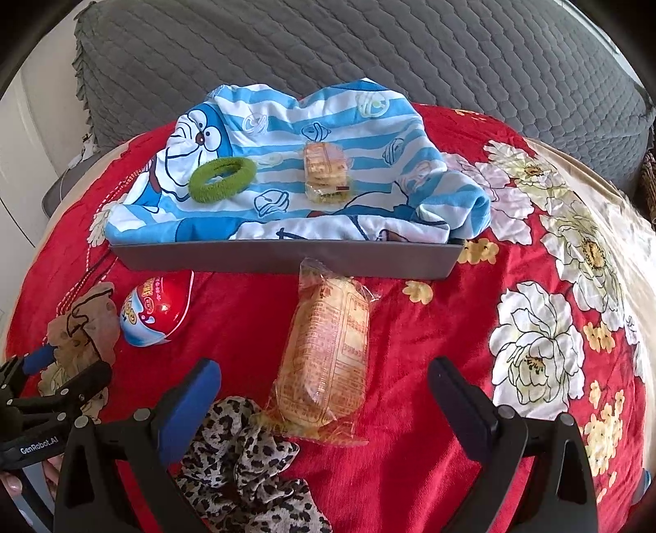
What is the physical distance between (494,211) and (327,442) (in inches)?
9.37

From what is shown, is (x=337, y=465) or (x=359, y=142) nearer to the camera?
(x=337, y=465)

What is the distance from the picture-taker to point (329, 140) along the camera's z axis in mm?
276

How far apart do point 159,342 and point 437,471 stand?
0.193 meters

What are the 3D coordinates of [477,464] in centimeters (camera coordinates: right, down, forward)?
(8.6, 10.1, 9.7)

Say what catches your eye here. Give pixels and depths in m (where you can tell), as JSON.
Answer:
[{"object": "grey quilted cover", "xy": [369, 49]}, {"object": "beige scrunchie", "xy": [82, 324]}, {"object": "green scrunchie", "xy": [224, 178]}, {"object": "leopard scrunchie", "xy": [246, 455], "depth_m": 0.094}, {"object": "flowered red blanket", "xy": [533, 328], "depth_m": 0.131}, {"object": "grey tray", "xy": [287, 256], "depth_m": 0.165}]

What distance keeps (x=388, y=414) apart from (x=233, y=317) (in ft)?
0.385

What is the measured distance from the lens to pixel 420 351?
0.462 ft

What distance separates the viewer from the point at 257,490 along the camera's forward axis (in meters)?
0.090

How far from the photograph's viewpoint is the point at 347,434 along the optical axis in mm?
105

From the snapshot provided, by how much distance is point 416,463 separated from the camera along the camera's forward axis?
103 millimetres

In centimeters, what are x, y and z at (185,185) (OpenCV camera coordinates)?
(-16.5, -11.9, 24.6)

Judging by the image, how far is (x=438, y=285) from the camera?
166mm

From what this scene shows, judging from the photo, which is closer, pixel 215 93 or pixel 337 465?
pixel 337 465

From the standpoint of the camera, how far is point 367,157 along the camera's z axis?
0.250 metres

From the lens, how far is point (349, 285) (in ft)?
0.476

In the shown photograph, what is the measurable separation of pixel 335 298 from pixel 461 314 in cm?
8.5

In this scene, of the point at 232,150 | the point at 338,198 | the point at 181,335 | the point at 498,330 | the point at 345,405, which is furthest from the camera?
the point at 232,150
